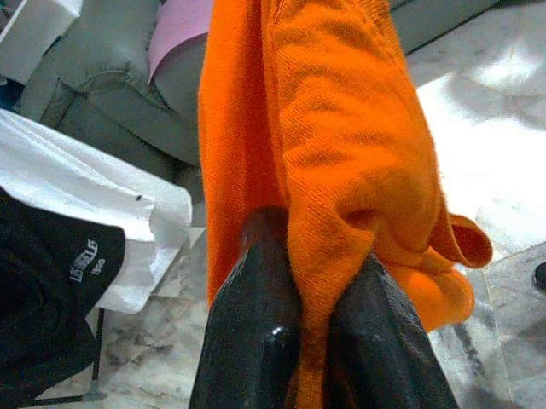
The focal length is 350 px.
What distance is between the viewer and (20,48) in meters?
0.968

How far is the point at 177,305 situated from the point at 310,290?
1044mm

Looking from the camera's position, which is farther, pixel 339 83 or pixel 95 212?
pixel 95 212

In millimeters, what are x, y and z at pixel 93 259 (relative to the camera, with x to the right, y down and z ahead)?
(-395, 118, 749)

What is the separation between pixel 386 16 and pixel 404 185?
5.7 cm

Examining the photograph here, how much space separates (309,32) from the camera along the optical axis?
0.270ft

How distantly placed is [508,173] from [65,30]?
1.246 meters

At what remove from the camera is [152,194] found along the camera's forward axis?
0.937 m

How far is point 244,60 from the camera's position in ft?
0.325

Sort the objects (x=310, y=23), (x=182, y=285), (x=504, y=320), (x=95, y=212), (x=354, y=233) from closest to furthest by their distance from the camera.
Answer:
(x=354, y=233)
(x=310, y=23)
(x=504, y=320)
(x=95, y=212)
(x=182, y=285)

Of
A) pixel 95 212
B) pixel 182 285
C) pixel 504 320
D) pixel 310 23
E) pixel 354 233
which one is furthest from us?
pixel 182 285

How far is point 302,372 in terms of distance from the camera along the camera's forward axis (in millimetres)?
62

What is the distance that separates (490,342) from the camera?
2.135ft

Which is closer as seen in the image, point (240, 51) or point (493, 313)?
point (240, 51)

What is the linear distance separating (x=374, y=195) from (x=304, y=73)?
0.033 m

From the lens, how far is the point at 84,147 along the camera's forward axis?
818mm

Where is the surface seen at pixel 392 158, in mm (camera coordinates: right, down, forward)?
(26, -10, 76)

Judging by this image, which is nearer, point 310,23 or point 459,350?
point 310,23

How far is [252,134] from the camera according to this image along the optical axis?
4.00 inches

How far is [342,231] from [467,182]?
0.878 meters

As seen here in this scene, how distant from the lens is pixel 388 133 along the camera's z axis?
0.262ft

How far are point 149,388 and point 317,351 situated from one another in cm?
105.2

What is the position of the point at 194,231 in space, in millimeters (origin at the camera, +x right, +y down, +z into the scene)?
(-263, 86, 1128)
